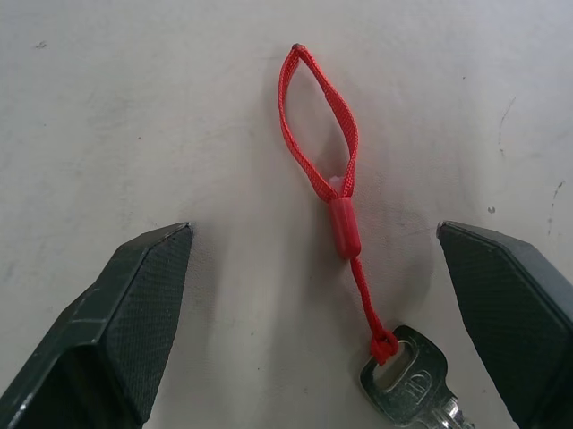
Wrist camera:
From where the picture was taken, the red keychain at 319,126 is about 11.5 cm away.
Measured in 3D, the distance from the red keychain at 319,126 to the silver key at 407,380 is 7.9 cm.
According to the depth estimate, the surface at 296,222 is 10.6 cm from the camera.
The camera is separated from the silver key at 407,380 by 9.1 cm.
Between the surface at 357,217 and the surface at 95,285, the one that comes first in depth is the surface at 95,285.
